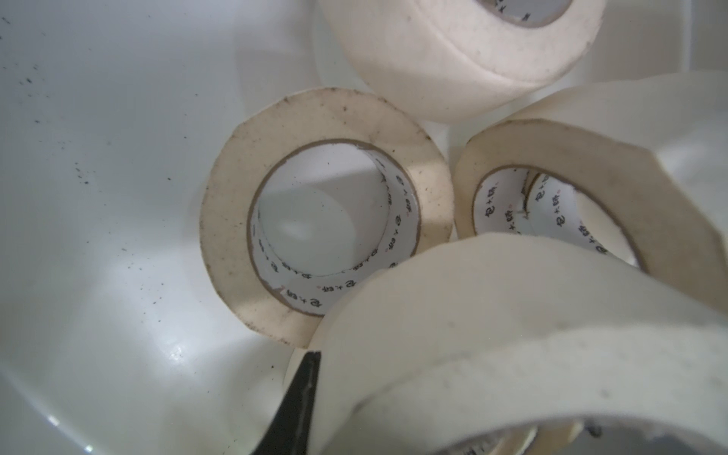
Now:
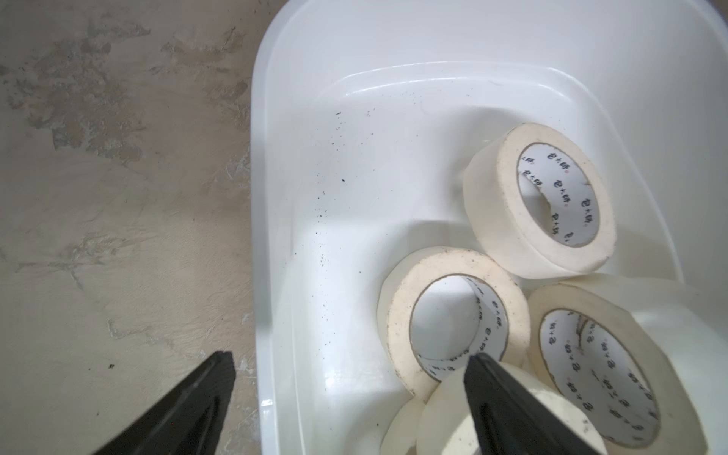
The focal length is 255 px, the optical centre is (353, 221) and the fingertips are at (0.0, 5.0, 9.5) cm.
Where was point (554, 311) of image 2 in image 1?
[497, 172]
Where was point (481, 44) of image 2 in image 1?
out of view
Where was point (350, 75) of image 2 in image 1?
out of view
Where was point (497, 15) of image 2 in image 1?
out of view
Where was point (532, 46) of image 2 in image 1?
out of view
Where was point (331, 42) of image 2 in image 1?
out of view
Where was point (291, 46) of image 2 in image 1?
out of view
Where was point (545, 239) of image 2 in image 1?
[469, 11]
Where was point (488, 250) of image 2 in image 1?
[367, 76]
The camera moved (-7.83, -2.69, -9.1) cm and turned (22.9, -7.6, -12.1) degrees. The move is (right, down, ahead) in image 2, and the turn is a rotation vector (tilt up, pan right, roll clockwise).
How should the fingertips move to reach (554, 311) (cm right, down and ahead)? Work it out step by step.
In image 1: (497, 172)
Lens distortion: small
Without the rotation = (497, 172) rotated by (-22.9, 7.6, 12.1) degrees = (548, 315)
Disparity in x = 548 - 554 = -6 px, too small to triangulate
Depth by eye ~ 20.3 cm
Right of the camera ~ 16.1 cm
Down from the camera ~ 6.8 cm
From the fingertips = (right, down, depth) - fingertips = (16.1, 6.8, 20.3) - (0.0, 5.0, 9.5) = (16.1, 1.8, 10.8) cm
Between the fingers? no
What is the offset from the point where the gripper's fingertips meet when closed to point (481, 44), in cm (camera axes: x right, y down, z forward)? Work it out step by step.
In image 1: out of view, so can't triangulate
Depth by eye ~ 20.8 cm
Right of the camera ~ 10.5 cm
Down from the camera ~ -13.5 cm
From the fingertips = (right, down, depth) - fingertips = (10.5, -13.5, 20.8) - (0.0, 5.0, 9.5) = (10.5, -18.5, 11.3) cm
Between the fingers? no
